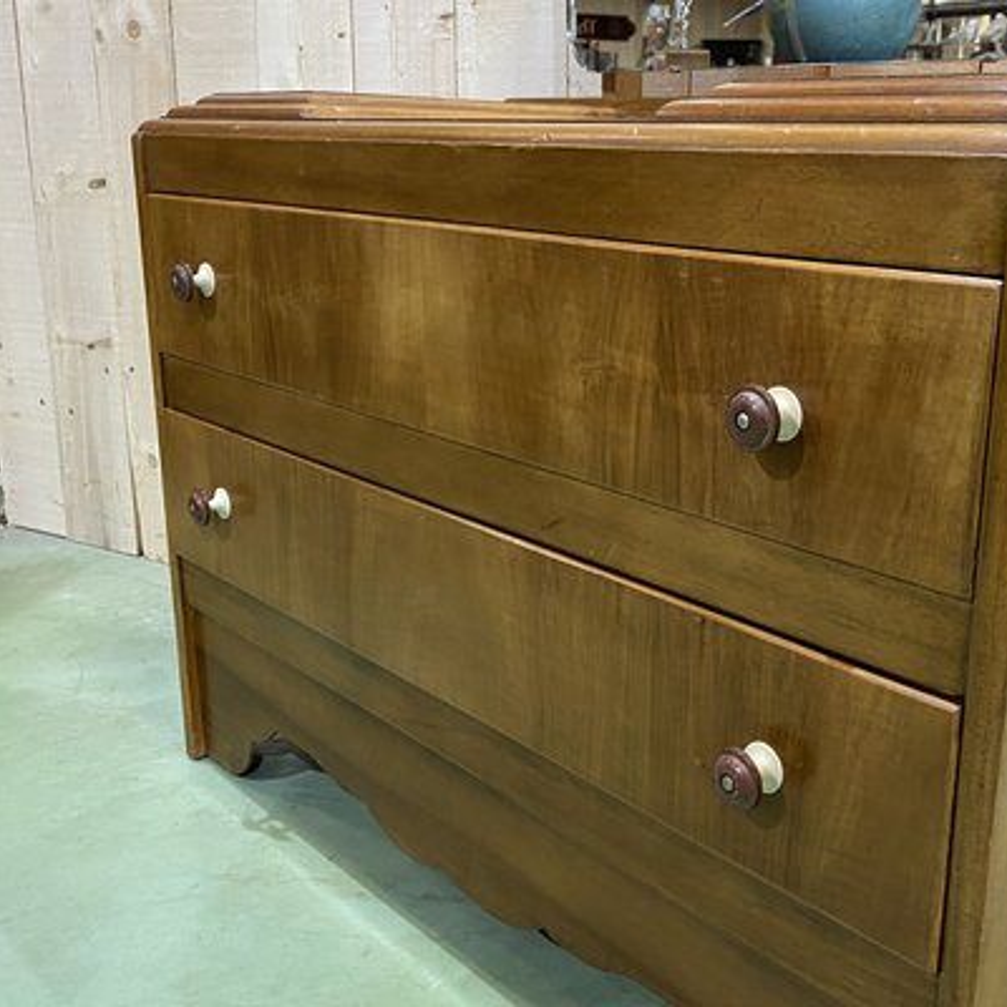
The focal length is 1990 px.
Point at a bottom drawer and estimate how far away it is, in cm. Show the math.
Location: (600, 678)
Edge pixels: (169, 466), (947, 852)
Size in the image = √((947 − 169)² + (852 − 466)²) = 868 px
Real size ≈ 78.0 cm
Depth = focal length × real size / size in the image = 1990 × 78.0 / 868 = 178.8 cm
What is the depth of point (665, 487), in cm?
168.8
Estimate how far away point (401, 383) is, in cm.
196.8
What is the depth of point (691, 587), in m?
1.698
